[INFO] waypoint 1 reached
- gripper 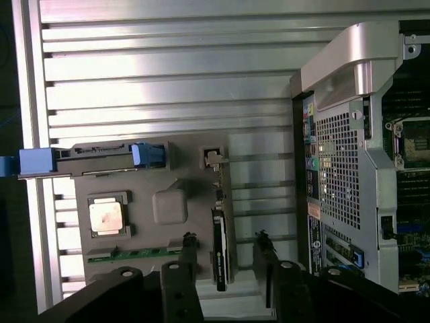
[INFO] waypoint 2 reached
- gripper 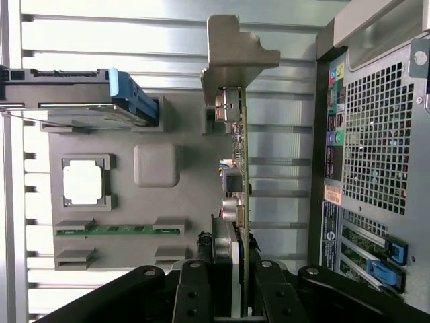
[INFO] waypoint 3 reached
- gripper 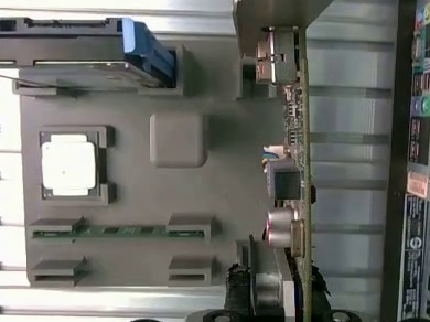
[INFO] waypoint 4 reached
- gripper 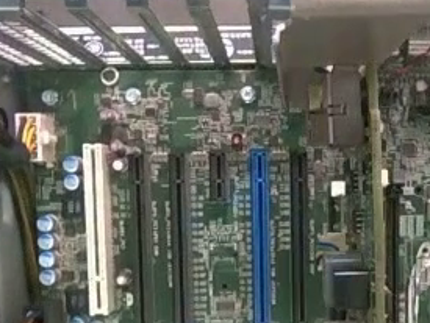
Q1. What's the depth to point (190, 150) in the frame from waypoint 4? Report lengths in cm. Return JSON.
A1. {"estimate_cm": 32.4}

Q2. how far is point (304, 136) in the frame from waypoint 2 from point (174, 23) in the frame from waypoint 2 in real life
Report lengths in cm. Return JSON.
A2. {"estimate_cm": 20.5}

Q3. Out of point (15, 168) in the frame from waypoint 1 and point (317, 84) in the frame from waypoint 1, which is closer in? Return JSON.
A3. {"estimate": "point (15, 168) in the frame from waypoint 1"}

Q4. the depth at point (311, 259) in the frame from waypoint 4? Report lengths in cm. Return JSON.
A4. {"estimate_cm": 31.3}

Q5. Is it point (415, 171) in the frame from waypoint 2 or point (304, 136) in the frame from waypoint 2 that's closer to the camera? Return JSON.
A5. {"estimate": "point (415, 171) in the frame from waypoint 2"}

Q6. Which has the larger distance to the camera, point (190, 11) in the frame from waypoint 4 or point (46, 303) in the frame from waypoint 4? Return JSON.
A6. {"estimate": "point (46, 303) in the frame from waypoint 4"}

